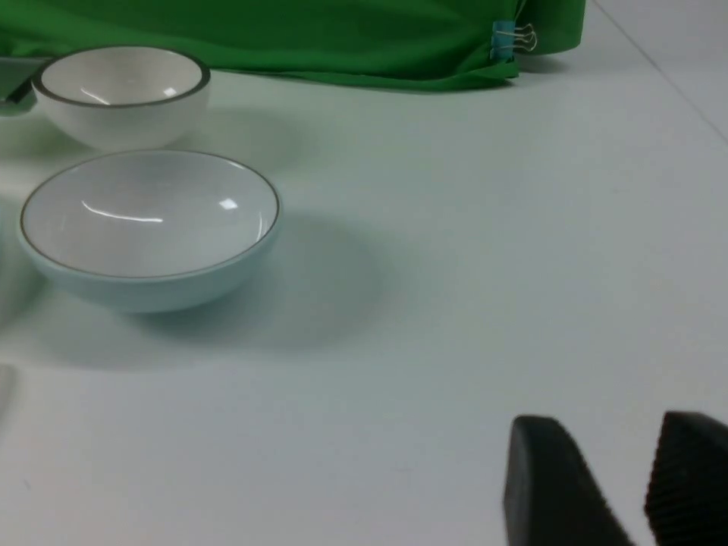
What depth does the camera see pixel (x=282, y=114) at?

That's 56.2 cm.

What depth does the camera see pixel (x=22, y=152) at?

That's 47.8 cm.

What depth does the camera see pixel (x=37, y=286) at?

That's 36.0 cm.

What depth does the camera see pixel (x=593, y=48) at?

That's 75.0 cm.

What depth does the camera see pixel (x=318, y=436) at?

That's 29.2 cm.

